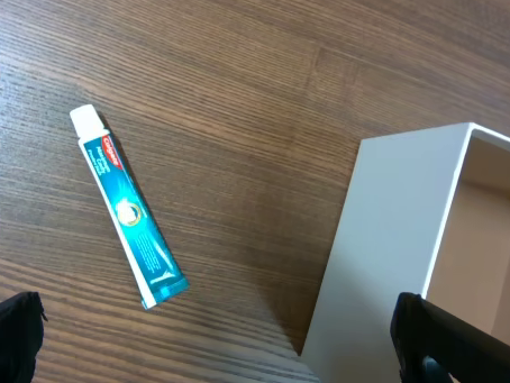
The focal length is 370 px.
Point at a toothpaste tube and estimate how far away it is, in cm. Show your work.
Location: (160, 277)
Endpoints: (74, 110), (167, 297)
Size in the image = √((167 - 74)² + (297 - 110)²) = 209 px
Actual size ≈ 14.3 cm
Depth = focal length × actual size / size in the image = 370 × 14.3 / 209 = 25.3 cm
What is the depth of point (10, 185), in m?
0.241
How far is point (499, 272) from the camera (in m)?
0.332
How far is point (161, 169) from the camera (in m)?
0.263
